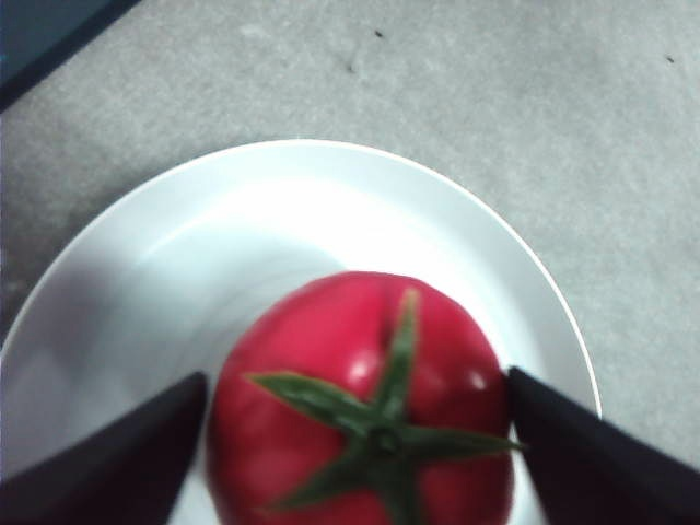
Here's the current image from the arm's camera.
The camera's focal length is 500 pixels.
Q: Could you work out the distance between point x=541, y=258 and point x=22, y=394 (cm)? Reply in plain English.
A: roughly 18.9 centimeters
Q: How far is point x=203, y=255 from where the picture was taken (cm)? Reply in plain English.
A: Looks like 16.8 centimeters.
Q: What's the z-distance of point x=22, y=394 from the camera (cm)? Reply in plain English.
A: Looks like 13.6 centimeters.
